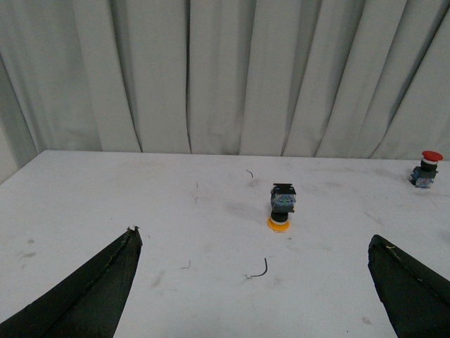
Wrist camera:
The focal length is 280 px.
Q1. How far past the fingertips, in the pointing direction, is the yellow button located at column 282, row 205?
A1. 0.285 meters

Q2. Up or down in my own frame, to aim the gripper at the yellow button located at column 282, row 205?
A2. Down

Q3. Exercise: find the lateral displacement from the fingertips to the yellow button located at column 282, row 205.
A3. Right by 0.083 meters

